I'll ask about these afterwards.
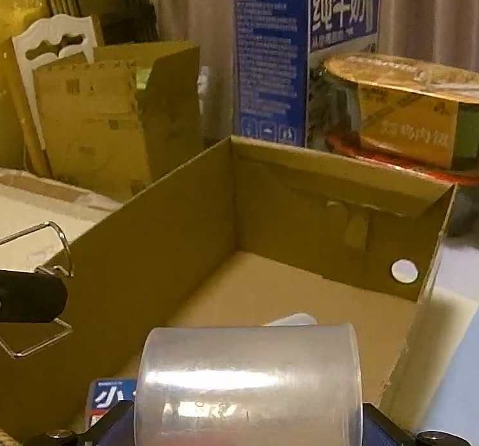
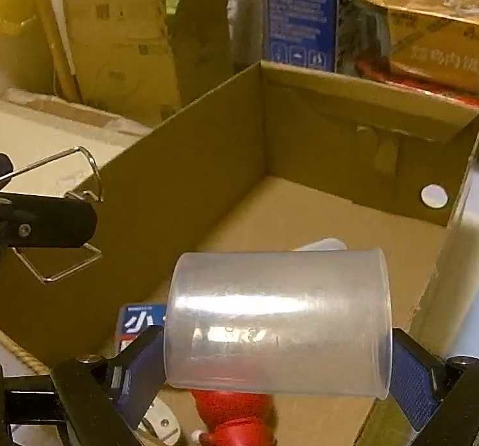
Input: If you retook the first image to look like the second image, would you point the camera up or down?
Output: down
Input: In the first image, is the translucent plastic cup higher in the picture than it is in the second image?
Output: no
